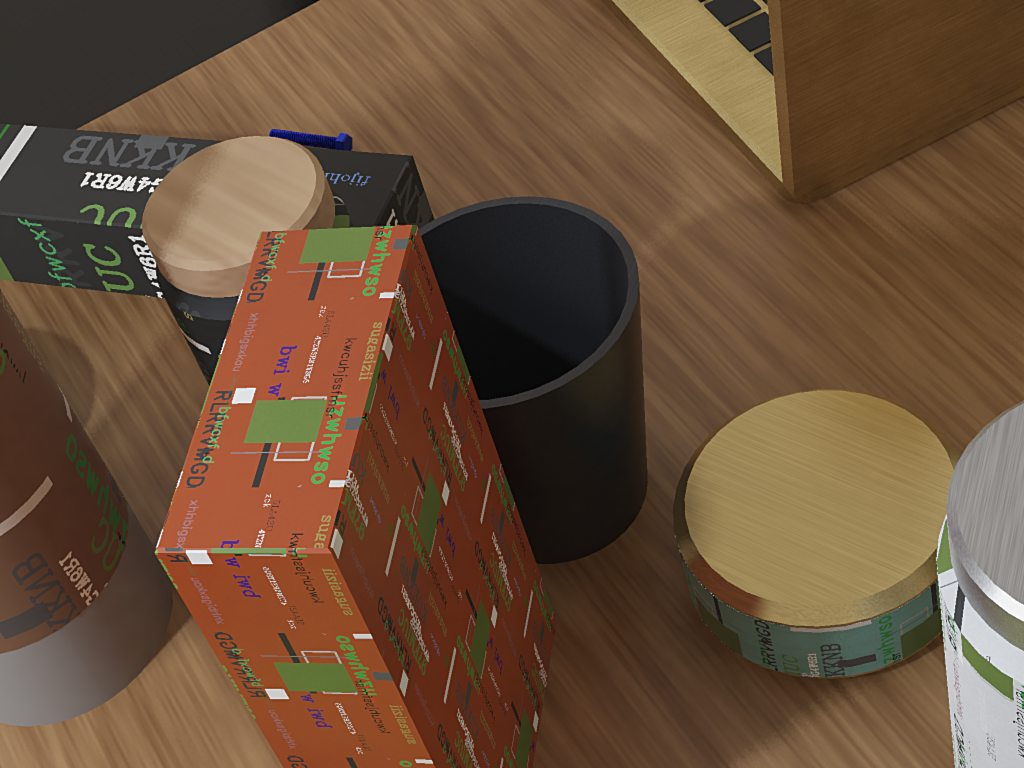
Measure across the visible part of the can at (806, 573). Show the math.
Real size ≈ 8.6 cm
Edge pixels: (796, 676), (826, 389)
Size in the image = √((826 − 796)² + (676 − 389)²) = 289 px
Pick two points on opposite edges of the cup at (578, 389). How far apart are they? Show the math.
Real size ≈ 10.9 cm
Edge pixels: (510, 197), (627, 528)
Size in the image = √((627 − 510)² + (528 − 197)²) = 351 px
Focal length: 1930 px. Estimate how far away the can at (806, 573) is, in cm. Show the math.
Distance from the camera = focal length × real size / size in the image = 1930 × 8.6 / 289 = 57.4 cm
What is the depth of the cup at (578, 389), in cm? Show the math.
Distance from the camera = focal length × real size / size in the image = 1930 × 10.9 / 351 = 59.9 cm
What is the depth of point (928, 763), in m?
0.527
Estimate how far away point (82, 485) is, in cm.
56.2
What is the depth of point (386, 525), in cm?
43.3
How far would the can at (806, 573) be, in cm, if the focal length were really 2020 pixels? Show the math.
Distance from the camera = focal length × real size / size in the image = 2020 × 8.6 / 289 = 60.1 cm
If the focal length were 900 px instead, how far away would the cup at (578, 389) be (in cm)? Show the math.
Distance from the camera = focal length × real size / size in the image = 900 × 10.9 / 351 = 27.9 cm
